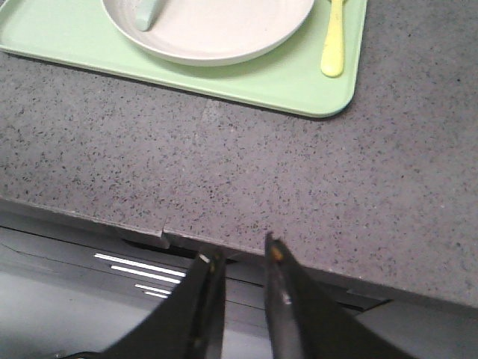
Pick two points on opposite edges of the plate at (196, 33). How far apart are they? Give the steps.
Actual size ~ 16.3 cm
Opposite edges: (122, 32), (293, 32)
Size in the image = 293 - 122 = 171 px
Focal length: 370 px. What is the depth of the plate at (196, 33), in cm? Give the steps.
Depth = focal length * actual size / size in the image = 370 * 16.3 / 171 = 35.3 cm
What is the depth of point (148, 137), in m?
0.333
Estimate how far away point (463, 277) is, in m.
0.278
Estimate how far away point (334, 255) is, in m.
0.285
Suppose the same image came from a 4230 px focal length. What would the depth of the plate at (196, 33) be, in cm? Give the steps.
Depth = focal length * actual size / size in the image = 4230 * 16.3 / 171 = 403.2 cm
